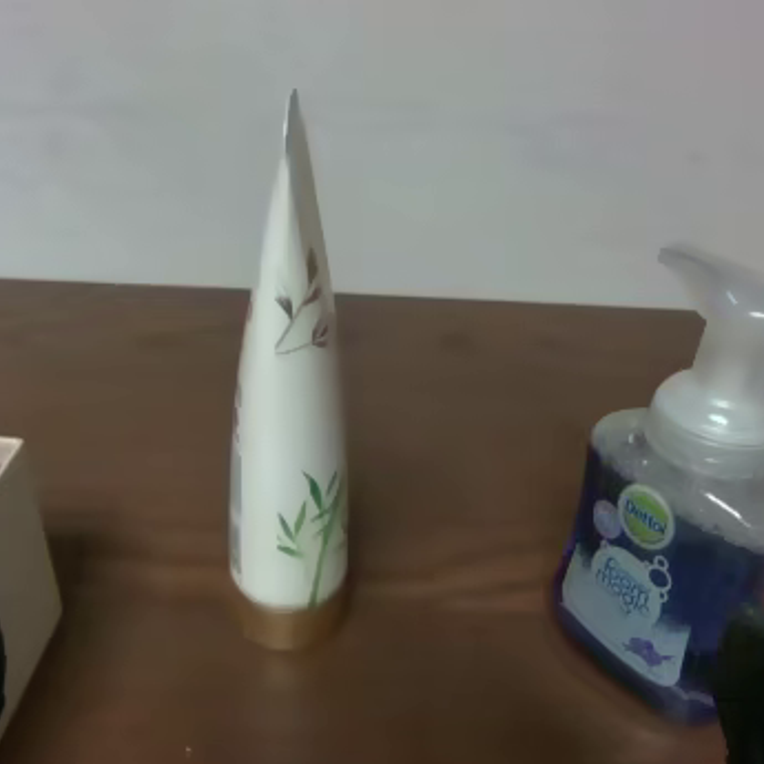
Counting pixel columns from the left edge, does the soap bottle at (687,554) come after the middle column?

yes

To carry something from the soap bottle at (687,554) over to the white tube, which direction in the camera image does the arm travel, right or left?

left

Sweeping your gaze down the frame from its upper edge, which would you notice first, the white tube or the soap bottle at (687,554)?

the white tube

